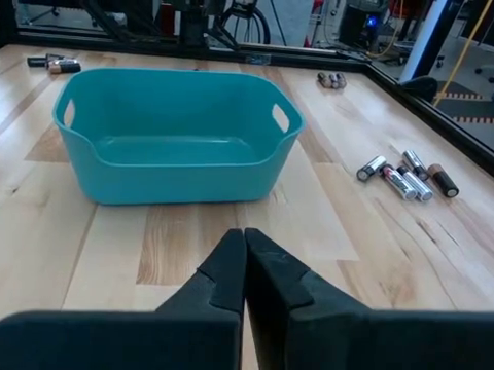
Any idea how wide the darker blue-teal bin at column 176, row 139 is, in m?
0.185 metres
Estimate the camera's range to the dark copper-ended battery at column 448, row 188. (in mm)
352 millimetres
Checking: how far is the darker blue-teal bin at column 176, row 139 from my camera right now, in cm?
39.9 centimetres
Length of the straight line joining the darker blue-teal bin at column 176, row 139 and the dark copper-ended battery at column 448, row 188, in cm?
30.2 centimetres
